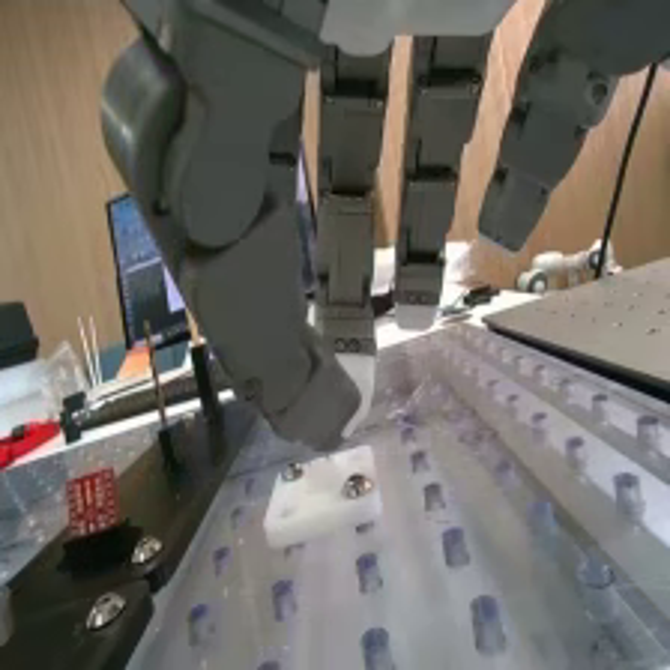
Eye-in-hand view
ok so the dark fixture at (x=186, y=486) and point (x=25, y=393), which one is further away from the camera in this shot Answer: point (x=25, y=393)
Determine the distance from point (x=28, y=306) to point (x=207, y=465). Answer: approx. 3.326 m
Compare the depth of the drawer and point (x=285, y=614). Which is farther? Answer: I can't see the drawer here.
How far back from the lens is point (x=629, y=309)? Answer: approx. 0.262 m
Estimate the distance between the camera and the small white block. Answer: approx. 0.141 m
Estimate the real-world distance between point (x=575, y=578) and the small red board at (x=94, y=501). Answer: approx. 0.160 m
